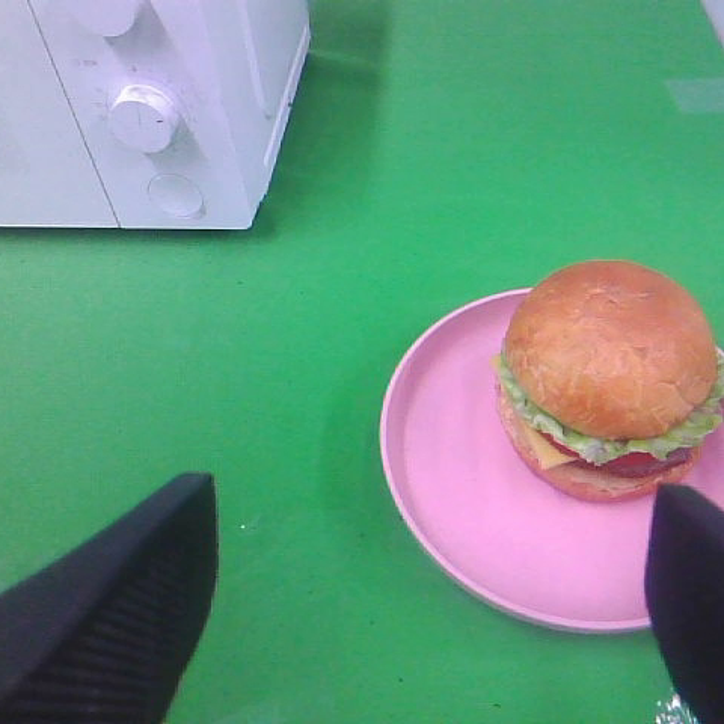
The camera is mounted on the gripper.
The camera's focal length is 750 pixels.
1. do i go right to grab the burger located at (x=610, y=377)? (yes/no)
Yes.
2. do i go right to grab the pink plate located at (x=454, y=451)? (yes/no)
Yes.
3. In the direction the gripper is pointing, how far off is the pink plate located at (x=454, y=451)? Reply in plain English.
The forward offset of the pink plate located at (x=454, y=451) from the gripper's fingertips along the tool axis is 251 millimeters.
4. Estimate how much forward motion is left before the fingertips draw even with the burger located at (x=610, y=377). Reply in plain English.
Looking down the gripper's axis, the fingertips are behind the burger located at (x=610, y=377) by 191 millimeters.
